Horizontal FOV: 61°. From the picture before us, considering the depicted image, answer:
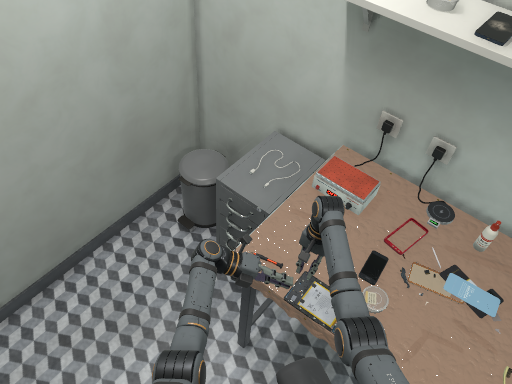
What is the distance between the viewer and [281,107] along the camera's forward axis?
190.9cm

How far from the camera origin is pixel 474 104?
1350mm

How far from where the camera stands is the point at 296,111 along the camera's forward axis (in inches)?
73.39

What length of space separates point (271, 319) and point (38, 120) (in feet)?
4.290

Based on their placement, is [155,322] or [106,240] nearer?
[155,322]

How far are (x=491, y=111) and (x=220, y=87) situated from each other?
1.207 meters

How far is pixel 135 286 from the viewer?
2118mm

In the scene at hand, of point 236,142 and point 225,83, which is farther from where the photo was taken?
point 236,142

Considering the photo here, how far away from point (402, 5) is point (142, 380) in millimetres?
1697

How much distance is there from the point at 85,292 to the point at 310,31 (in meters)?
1.552

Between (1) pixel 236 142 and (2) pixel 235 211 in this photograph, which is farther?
(1) pixel 236 142

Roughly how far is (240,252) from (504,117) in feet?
2.946

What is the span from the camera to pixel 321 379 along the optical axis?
17.41 inches

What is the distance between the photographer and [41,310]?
2.008 m

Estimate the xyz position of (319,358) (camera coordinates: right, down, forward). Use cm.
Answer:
(28.4, 74.5, 194.8)

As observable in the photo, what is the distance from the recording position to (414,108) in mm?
1492

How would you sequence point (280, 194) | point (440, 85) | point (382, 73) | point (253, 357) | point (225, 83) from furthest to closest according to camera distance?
point (225, 83), point (253, 357), point (280, 194), point (382, 73), point (440, 85)

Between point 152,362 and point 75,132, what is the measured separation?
1.026 metres

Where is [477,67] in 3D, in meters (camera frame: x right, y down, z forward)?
(0.652, -0.367, 1.281)

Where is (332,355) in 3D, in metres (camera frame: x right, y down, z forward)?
(0.345, 0.737, 1.960)

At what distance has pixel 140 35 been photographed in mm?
1745

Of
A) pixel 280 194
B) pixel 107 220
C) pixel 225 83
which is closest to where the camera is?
pixel 280 194

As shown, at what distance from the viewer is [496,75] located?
126.0 cm
